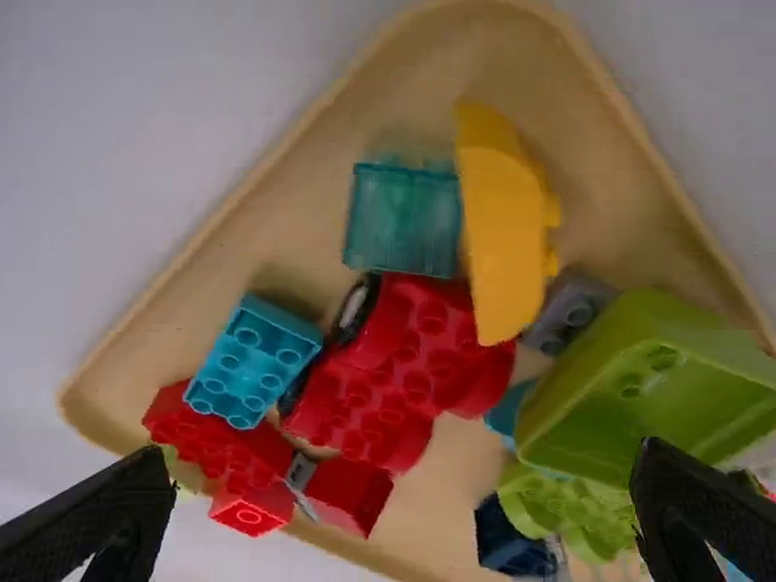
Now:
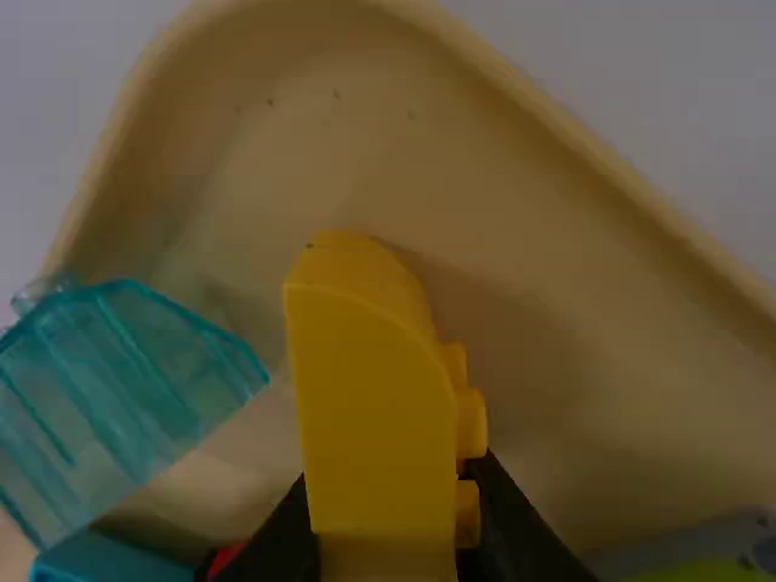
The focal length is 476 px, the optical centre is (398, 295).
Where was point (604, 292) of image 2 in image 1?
[608, 198]
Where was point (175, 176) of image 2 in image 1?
[370, 80]
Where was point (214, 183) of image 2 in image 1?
[392, 89]
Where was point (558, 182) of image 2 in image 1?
[602, 129]
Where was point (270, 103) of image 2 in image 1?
[445, 45]
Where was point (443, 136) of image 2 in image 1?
[544, 87]
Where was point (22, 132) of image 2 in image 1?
[269, 29]
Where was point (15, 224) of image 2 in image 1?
[245, 89]
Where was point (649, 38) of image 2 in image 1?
[681, 50]
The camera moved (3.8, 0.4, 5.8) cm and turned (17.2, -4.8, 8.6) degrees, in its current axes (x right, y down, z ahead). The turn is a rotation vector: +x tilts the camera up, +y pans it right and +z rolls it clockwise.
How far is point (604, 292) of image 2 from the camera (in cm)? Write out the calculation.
Match in image 1: (608, 198)
Lens distortion: small
With the camera's turn undone = (608, 198) rotated by (-17.2, 4.8, -8.6) degrees = (645, 307)
Shift in x = 645 - 604 = 41 px
Pixels from centre = 645 - 398 = 247 px
Depth = (focal length × move right - pixels from centre × move ahead) / shift = (476 × 3.8 - 247 × 5.8) / 41 = (1808.8 - 1432.6) / 41 = 376.2 / 41 = 9.2 cm
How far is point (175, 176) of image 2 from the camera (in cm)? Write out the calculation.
Match in image 1: (370, 80)
Lens distortion: small
With the camera's turn undone = (370, 80) rotated by (-17.2, 4.8, -8.6) degrees = (392, 239)
Shift in x = 392 - 175 = 217 px
Pixels from centre = 392 - 398 = -6 px
Depth = (focal length × move right - pixels from centre × move ahead) / shift = (476 × 3.8 - (-6) × 5.8) / 217 = (1808.8 - (-34.8)) / 217 = 1843.6 / 217 = 8.5 cm
